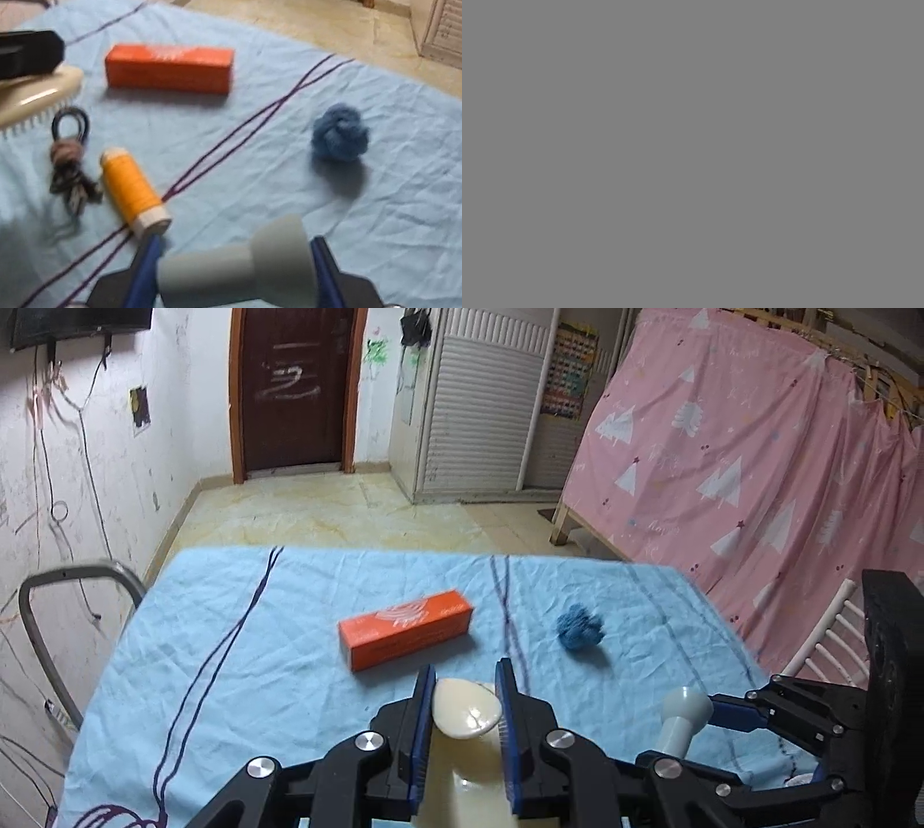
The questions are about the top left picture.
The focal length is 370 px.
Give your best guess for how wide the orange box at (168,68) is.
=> 33 mm.
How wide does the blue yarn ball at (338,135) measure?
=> 32 mm.
